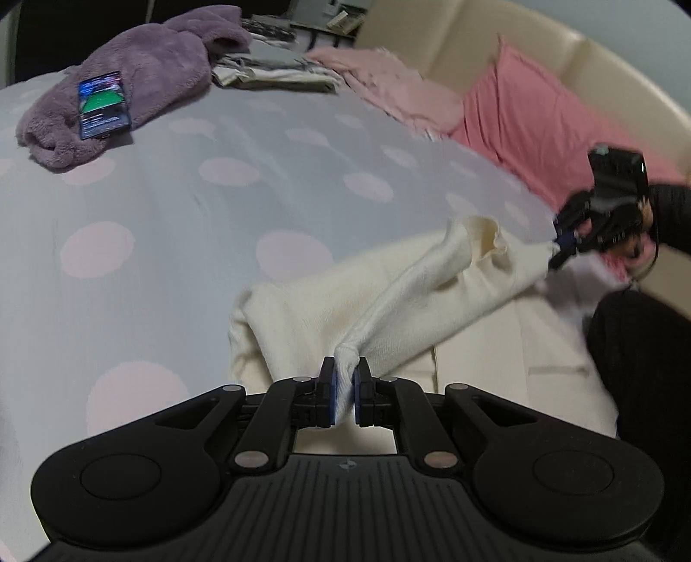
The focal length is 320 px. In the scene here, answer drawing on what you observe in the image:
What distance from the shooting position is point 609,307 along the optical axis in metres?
0.370

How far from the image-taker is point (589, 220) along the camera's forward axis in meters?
0.333

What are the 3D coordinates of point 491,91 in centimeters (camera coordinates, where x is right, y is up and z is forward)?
(39.2, 55.1, 69.1)

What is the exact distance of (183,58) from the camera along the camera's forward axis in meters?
0.407

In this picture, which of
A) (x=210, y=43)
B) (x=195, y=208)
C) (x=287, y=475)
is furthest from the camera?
(x=210, y=43)

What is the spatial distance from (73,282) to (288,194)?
23.8 centimetres

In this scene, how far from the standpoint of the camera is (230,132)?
0.404 m

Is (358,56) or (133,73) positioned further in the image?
(358,56)

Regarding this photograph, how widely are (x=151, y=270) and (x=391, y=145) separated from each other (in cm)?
48.5

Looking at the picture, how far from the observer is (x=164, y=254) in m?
0.238

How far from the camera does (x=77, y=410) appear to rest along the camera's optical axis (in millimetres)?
139

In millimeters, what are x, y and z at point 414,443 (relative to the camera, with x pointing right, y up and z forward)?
(15, -33, 68)

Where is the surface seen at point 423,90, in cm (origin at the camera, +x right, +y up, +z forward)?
(20.9, 55.4, 73.6)

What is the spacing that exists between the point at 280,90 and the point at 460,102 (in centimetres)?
49.9

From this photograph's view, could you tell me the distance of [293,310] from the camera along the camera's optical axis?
212 millimetres

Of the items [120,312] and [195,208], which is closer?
[120,312]

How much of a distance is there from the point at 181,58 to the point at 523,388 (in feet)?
2.262

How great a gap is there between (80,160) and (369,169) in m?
0.398

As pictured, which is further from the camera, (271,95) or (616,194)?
(271,95)

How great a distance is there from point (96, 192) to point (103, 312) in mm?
160

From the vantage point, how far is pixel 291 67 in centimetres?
56.9

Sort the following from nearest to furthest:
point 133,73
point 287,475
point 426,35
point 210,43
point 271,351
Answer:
point 287,475, point 271,351, point 133,73, point 210,43, point 426,35

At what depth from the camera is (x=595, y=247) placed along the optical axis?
0.299 metres
